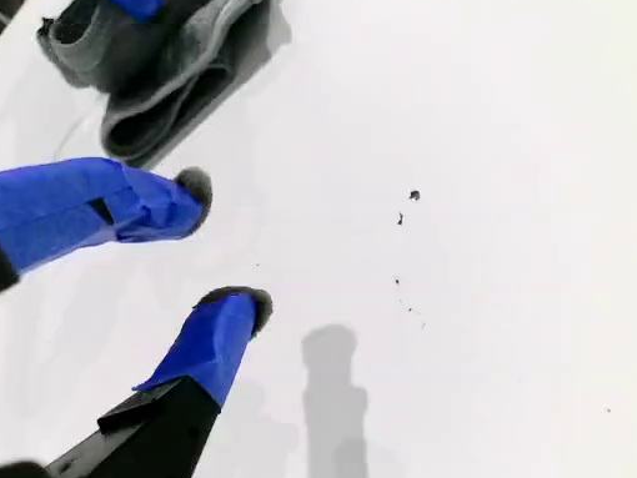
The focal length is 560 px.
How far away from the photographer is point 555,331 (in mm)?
122

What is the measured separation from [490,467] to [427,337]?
31 mm

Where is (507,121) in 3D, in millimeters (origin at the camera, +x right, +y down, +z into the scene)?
(47, -29, 142)

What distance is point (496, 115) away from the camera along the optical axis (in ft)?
0.474

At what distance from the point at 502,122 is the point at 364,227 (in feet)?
0.145

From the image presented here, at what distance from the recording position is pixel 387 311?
0.474 feet

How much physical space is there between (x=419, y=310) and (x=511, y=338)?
0.023 meters

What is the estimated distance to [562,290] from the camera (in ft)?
0.405

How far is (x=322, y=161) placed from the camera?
0.564ft

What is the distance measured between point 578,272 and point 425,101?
2.47 inches

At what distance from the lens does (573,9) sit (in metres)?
0.142

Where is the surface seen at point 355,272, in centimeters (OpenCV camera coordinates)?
(1.0, 0.9, 15.3)

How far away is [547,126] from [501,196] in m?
0.019

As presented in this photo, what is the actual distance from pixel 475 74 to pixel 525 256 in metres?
0.053

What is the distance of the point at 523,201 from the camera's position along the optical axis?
13.4 cm

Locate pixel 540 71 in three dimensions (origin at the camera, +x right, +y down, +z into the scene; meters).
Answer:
(0.054, -0.041, 0.142)

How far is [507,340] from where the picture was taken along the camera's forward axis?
0.416ft

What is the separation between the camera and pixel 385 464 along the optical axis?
133 mm
